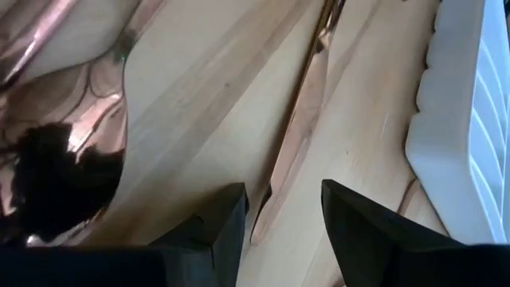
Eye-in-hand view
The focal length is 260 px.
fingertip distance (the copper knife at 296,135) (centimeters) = 3
